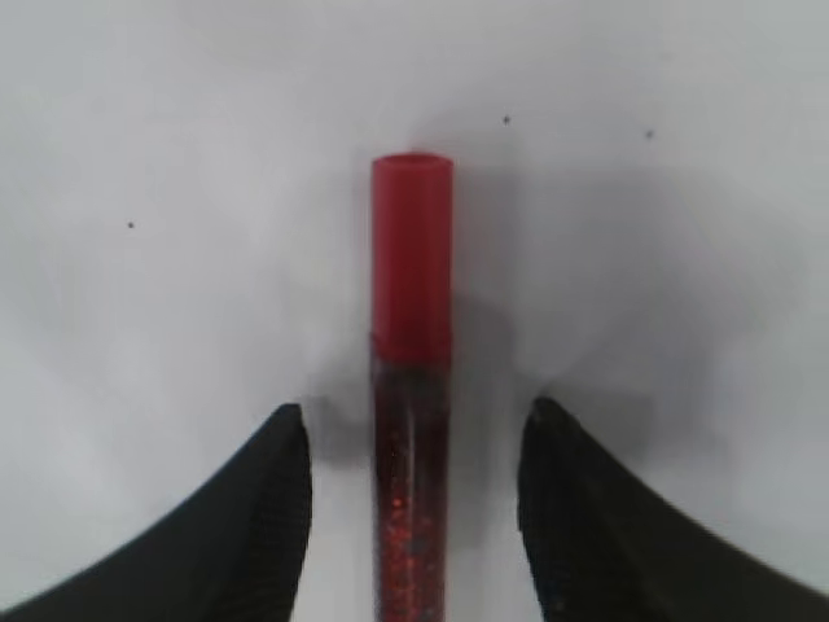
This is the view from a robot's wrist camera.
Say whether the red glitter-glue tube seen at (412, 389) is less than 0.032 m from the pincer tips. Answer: Yep
